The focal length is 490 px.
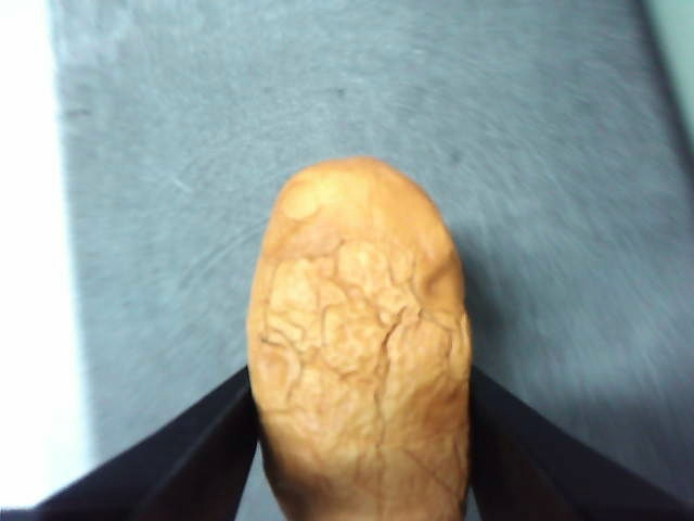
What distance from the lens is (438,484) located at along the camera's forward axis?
9.2 cm

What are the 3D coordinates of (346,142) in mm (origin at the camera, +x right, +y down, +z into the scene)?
(-3, -43, 181)

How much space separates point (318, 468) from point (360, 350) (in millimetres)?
23

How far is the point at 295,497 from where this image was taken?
9.3 cm

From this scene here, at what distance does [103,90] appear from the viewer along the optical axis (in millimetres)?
191

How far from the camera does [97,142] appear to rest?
18.7 cm

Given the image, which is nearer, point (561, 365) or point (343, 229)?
point (343, 229)

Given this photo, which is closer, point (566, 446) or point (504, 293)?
point (566, 446)

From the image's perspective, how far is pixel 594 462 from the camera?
7.6 cm

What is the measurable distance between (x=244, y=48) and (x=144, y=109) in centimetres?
4.5

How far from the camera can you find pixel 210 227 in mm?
178

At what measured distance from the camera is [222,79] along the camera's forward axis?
189mm

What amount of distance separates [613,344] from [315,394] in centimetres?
11.6

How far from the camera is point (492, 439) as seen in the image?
9.2 cm

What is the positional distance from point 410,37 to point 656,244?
116 millimetres

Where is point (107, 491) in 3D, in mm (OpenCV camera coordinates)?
(-35, 33, 70)

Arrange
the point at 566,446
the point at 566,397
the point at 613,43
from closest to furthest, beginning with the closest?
the point at 566,446, the point at 566,397, the point at 613,43

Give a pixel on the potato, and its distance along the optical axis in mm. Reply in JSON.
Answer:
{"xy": [363, 347], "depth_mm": 94}
